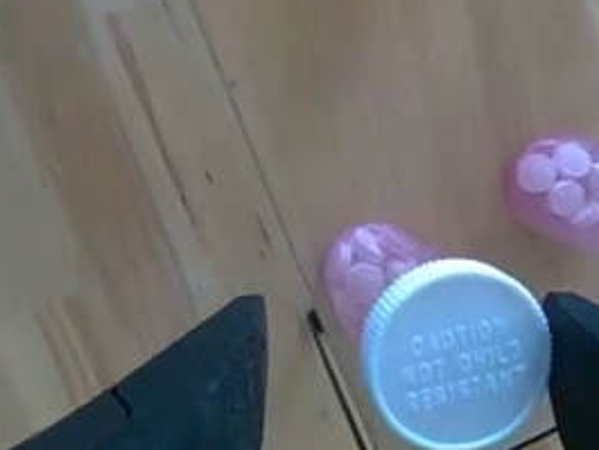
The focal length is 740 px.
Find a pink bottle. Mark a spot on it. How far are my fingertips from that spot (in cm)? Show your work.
Where the fingertips would meet: pixel (418, 321), depth: about 10.9 cm
Pink bottle: pixel (450, 351), depth: about 9.8 cm
Ahead = object depth - fingertip depth = 9.8 - 10.9 = -1.1 cm
Right of the fingertips: about 0.3 cm
Down from the fingertips: about 0.2 cm
Distance = sqrt(ahead^2 + right^2 + down^2) = sqrt((-1.1)^2 + 0.3^2 + 0.2^2) = 1.2 cm
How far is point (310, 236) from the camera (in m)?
0.158
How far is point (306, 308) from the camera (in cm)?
31.2
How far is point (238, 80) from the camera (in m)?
0.152
